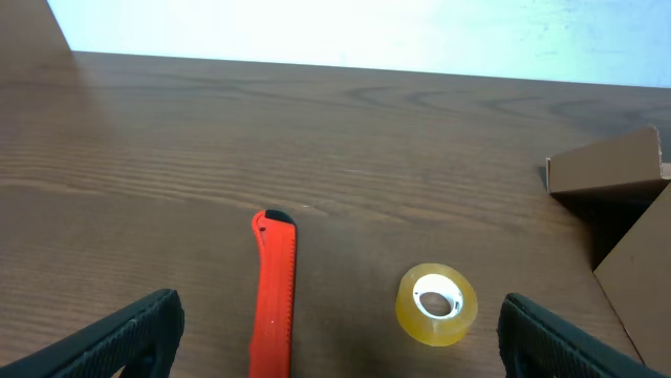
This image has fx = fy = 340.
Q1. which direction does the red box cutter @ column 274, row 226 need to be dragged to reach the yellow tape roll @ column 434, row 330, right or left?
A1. Right

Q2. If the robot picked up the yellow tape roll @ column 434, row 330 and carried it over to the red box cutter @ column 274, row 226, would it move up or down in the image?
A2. Up

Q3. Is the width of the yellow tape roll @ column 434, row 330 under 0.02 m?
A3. No

